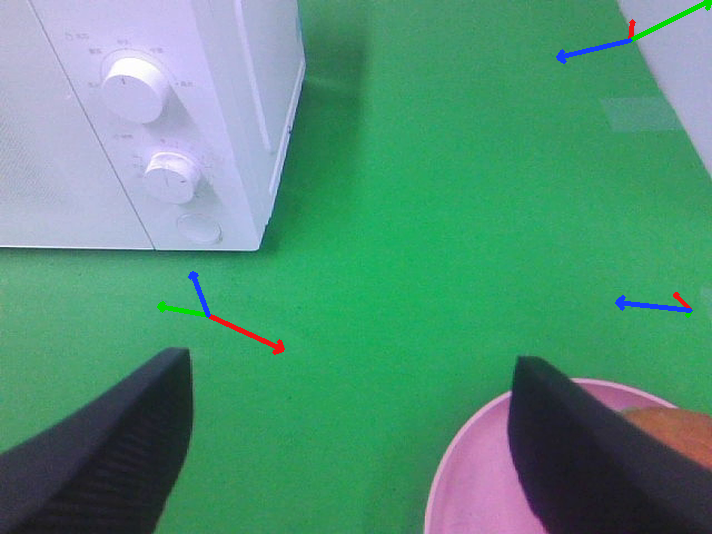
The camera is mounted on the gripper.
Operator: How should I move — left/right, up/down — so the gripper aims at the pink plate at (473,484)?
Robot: right by 8 cm, down by 19 cm
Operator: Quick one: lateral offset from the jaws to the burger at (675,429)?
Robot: right by 16 cm
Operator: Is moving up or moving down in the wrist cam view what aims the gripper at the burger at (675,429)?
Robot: down
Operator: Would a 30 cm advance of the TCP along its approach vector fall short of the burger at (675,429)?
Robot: no
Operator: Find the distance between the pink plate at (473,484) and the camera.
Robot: 35 cm
